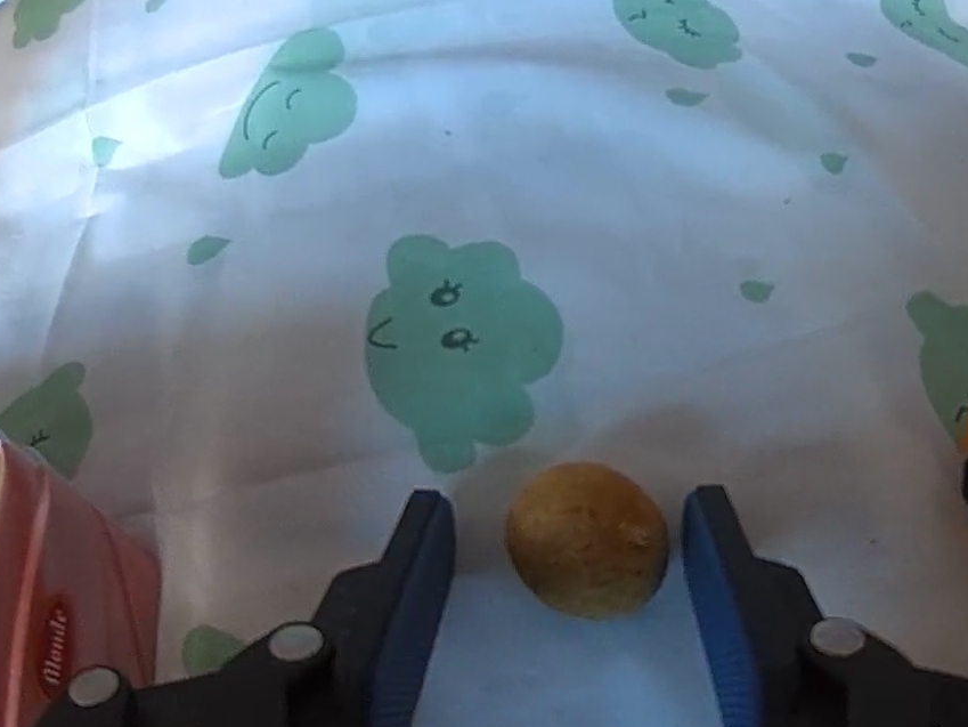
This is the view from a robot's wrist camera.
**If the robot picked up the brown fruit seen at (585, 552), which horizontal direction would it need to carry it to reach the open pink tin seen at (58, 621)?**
left

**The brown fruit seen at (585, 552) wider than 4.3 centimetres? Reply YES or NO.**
NO

